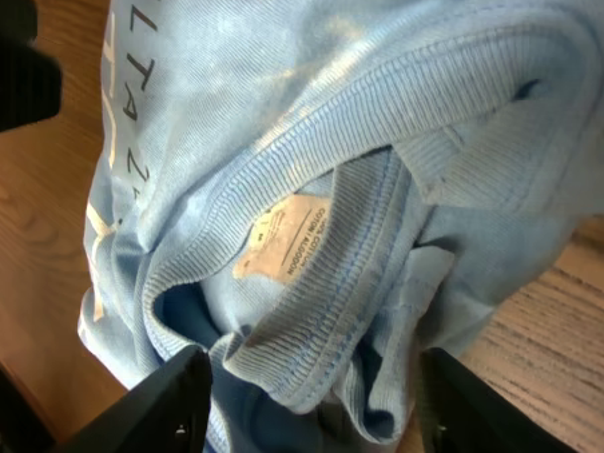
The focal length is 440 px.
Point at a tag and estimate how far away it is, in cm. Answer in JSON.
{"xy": [286, 233], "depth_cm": 12.2}
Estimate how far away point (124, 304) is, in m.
0.169
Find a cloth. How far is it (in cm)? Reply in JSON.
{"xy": [495, 104], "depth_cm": 9.5}
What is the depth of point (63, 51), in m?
0.249
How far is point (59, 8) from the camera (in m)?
0.244
